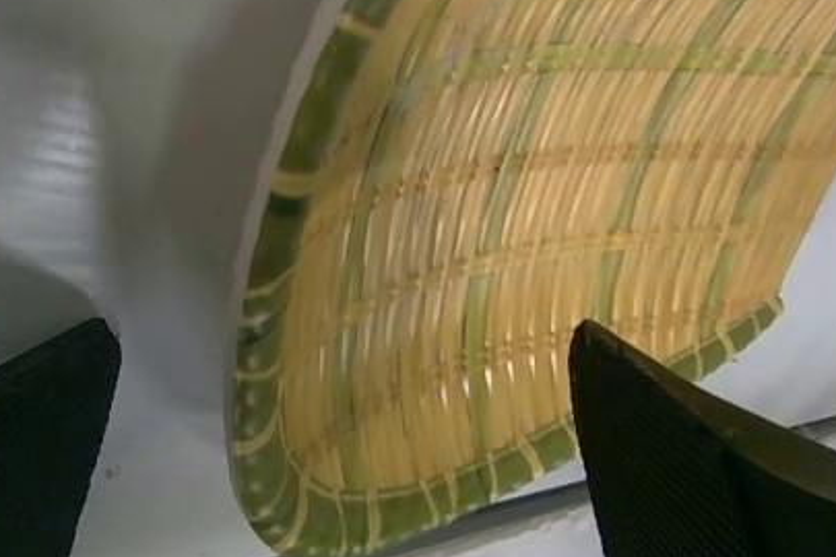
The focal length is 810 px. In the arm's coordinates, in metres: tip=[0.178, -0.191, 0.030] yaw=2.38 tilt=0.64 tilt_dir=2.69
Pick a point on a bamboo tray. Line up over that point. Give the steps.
Bamboo tray: pixel (605, 52)
Spot straight below the gripper: (318, 312)
Gap right in the picture ≈ 0.078 m
Gap up in the picture ≈ 0.028 m
Picture right, in the arm's axes = (cos(yaw), sin(yaw)) = (cos(2.38), sin(2.38)) = (-0.724, 0.690)
Picture up, in the arm's axes = (-sin(yaw), cos(yaw)) = (-0.690, -0.724)
Move = gap right * picture right + gap up * picture up = 0.078 * (-0.724, 0.690) + 0.028 * (-0.690, -0.724) = (-0.076, 0.034) m
New position = tip + move = (0.178, -0.191) + (-0.076, 0.034) = (0.102, -0.157) m
Length of the move = sqrt((-0.076)^2 + 0.034^2) = 0.083 m
Lined up already (within 0.02 m)? 0.083 >= 0.02, so no
